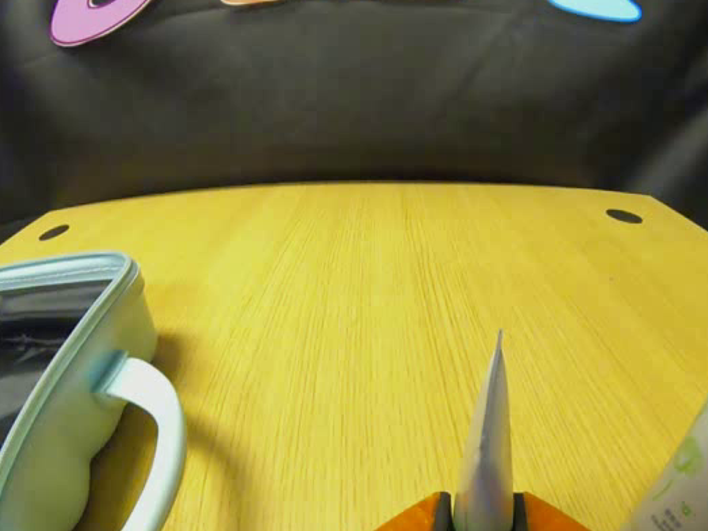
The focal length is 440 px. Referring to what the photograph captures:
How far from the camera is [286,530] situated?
0.527 feet

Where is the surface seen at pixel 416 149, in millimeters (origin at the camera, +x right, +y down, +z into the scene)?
(84, -198, 627)

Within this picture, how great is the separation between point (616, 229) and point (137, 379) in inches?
19.96

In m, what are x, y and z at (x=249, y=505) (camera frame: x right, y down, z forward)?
(-0.059, 0.123, 0.174)

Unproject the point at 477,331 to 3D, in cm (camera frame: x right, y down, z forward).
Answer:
(8.3, 5.1, 28.3)

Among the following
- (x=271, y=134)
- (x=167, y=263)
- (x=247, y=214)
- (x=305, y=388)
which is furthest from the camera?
(x=271, y=134)

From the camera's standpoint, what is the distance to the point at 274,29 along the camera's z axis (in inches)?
20.55

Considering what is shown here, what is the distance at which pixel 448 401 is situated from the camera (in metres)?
0.225

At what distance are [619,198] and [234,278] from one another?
570 mm

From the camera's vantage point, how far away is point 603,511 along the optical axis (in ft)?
0.469

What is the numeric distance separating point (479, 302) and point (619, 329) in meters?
0.108

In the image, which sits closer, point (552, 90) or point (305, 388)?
point (305, 388)

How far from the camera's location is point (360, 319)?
12.00 inches

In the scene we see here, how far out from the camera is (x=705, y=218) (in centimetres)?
67.1

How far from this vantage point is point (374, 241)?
42.5 cm

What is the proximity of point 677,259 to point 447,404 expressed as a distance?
34.8cm

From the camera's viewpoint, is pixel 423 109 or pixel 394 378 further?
pixel 423 109

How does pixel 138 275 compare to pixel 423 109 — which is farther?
pixel 423 109

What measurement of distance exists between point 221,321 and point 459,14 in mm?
527

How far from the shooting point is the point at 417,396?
232 millimetres

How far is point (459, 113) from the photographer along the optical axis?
58.9cm

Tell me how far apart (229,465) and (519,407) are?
163 mm

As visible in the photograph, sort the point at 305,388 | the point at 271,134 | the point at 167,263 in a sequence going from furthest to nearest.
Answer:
the point at 271,134, the point at 167,263, the point at 305,388
